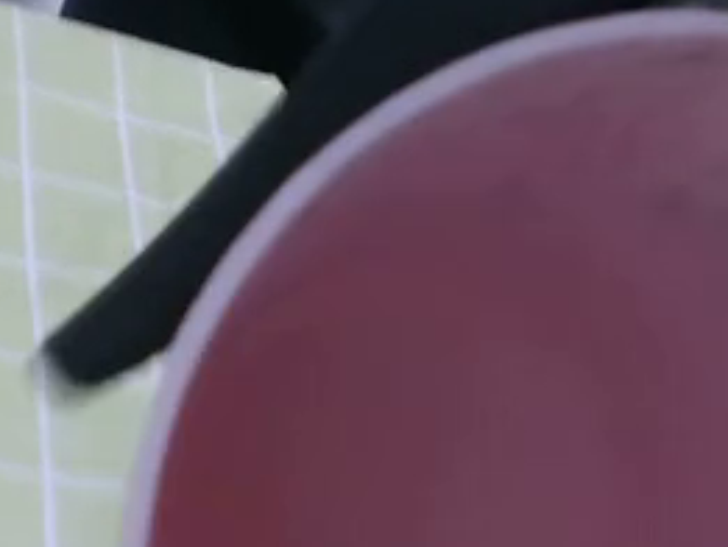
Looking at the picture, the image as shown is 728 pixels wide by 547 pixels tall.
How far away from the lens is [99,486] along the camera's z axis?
441 millimetres

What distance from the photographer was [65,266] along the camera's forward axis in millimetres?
502

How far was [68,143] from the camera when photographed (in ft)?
1.796

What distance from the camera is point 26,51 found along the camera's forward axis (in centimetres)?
58.0

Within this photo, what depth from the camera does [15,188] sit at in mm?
520

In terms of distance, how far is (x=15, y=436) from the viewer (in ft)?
1.456

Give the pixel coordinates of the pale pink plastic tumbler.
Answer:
[648,534]
